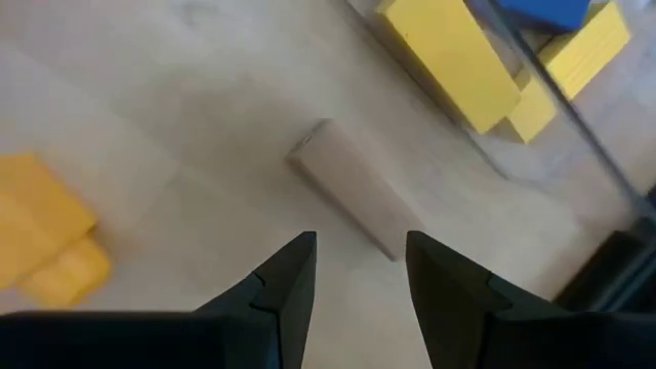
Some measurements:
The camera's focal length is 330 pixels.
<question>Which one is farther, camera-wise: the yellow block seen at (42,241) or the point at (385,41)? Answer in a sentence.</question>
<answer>The point at (385,41) is deeper.</answer>
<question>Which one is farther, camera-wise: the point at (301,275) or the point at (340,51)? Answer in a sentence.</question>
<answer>The point at (340,51) is deeper.</answer>
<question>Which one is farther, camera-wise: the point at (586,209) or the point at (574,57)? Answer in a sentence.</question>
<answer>The point at (586,209) is deeper.</answer>
